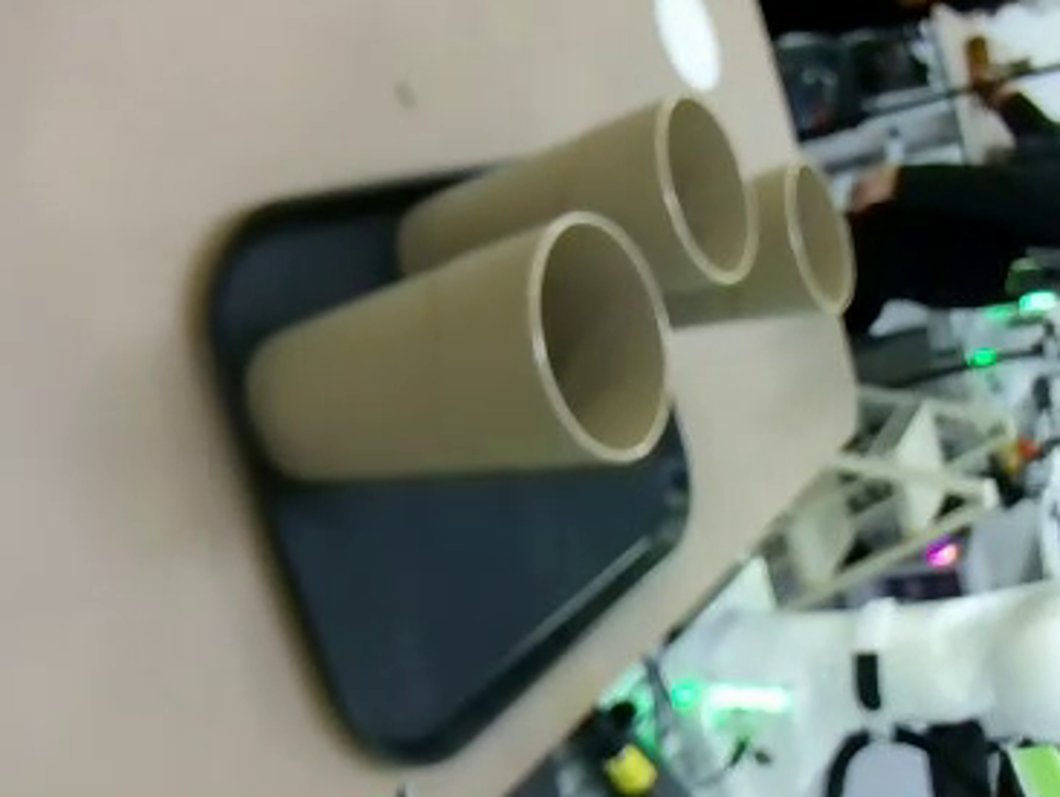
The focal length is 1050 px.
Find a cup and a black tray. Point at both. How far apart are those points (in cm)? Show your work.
Cup: pixel (514, 357), depth: about 33.1 cm
Black tray: pixel (435, 592), depth: about 49.7 cm
Gap in the image plane: about 11.9 cm
Depth gap = 49.7 - 33.1 = 16.6 cm
Distance = sqrt(gap in the image plane^2 + depth gap^2) = sqrt(11.9^2 + 16.6^2) = 20.4 cm
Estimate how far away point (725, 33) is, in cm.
92.4
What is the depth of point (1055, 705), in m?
0.776
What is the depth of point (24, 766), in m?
0.305
